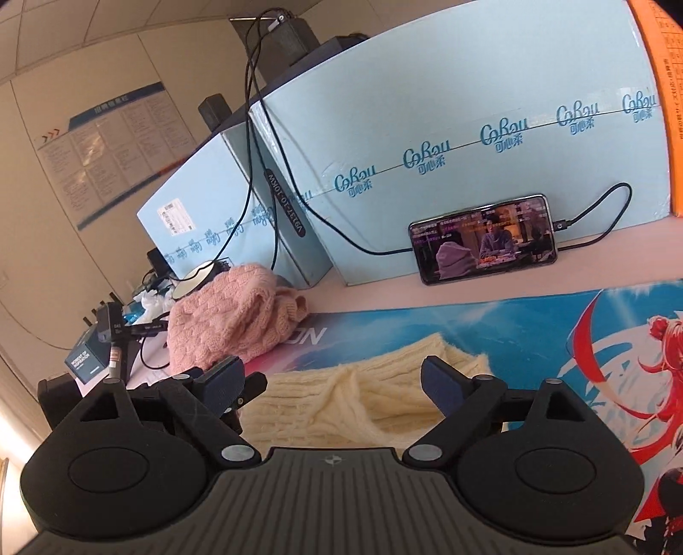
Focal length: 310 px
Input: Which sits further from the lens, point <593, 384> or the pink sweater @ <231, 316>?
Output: pink sweater @ <231, 316>
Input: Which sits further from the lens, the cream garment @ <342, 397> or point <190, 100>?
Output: point <190, 100>
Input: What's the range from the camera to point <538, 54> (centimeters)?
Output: 19.5
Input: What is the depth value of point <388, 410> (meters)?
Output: 0.212
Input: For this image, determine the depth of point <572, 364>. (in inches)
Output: 7.3
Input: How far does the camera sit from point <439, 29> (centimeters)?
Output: 21.9
